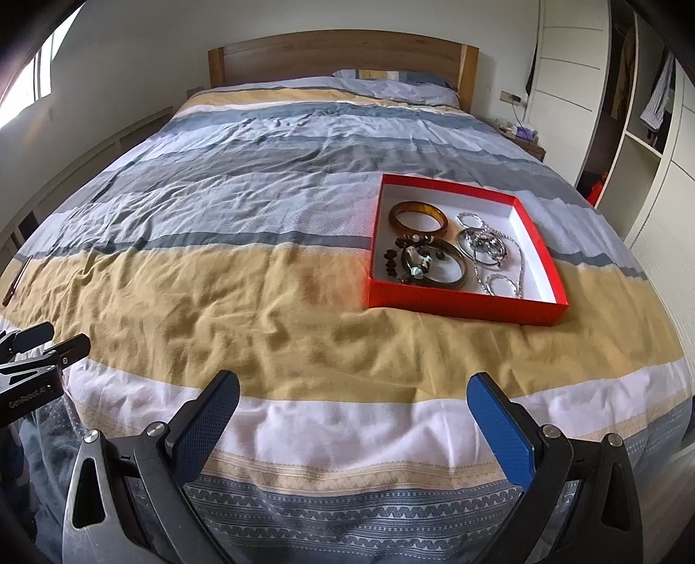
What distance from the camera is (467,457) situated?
149 mm

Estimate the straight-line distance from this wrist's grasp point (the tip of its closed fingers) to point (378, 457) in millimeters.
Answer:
71

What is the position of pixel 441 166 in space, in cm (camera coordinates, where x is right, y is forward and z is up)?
(17.3, 45.8, 25.2)

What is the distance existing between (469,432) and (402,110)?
4.000 feet

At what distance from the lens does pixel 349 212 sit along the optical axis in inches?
13.37

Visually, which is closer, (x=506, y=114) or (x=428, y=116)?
(x=428, y=116)

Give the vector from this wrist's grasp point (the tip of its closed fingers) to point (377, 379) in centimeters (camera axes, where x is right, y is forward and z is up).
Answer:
(1.7, 6.6, -2.6)

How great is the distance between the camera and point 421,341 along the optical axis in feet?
0.692

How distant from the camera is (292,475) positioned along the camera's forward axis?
13.4cm

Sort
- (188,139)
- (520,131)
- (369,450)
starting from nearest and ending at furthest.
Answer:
(369,450) → (188,139) → (520,131)

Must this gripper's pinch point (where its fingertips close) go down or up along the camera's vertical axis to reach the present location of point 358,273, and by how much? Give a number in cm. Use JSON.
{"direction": "up", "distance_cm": 5.9}

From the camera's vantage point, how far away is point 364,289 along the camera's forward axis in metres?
0.254

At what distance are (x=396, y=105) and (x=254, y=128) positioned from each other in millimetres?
793

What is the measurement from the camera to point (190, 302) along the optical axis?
0.756 feet

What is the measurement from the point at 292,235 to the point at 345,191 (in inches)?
4.99

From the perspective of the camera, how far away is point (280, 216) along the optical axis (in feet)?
1.090

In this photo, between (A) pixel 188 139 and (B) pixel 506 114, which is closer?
(A) pixel 188 139

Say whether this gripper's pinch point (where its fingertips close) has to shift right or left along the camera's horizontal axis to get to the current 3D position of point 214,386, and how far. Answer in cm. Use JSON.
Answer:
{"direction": "left", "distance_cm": 5.2}

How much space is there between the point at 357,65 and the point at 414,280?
178.0 centimetres

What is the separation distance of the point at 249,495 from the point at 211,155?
0.660 m

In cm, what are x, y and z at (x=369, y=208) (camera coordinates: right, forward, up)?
(2.2, 34.7, 11.8)

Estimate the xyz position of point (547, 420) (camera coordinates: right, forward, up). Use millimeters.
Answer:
(163, 163, -104)

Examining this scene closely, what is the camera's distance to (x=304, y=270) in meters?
0.262

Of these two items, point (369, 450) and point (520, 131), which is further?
point (520, 131)

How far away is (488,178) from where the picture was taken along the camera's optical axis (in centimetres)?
44.9

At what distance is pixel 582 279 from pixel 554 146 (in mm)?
1649

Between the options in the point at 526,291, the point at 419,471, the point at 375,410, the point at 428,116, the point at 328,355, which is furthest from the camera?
the point at 428,116
